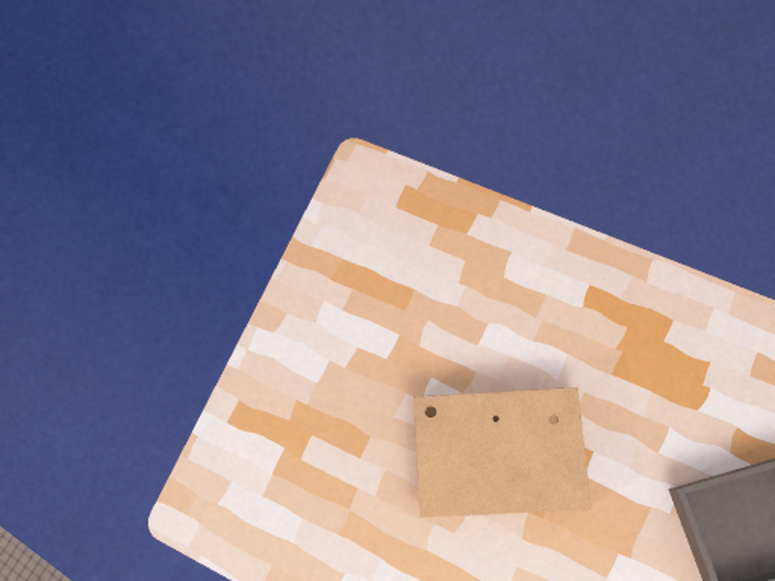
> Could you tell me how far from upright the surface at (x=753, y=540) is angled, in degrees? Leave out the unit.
90
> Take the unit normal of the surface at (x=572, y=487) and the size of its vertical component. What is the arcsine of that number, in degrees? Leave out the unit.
90
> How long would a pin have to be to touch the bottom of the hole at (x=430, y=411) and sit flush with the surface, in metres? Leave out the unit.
0.008
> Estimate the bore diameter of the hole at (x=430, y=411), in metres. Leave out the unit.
0.009
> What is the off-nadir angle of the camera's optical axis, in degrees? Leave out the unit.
16
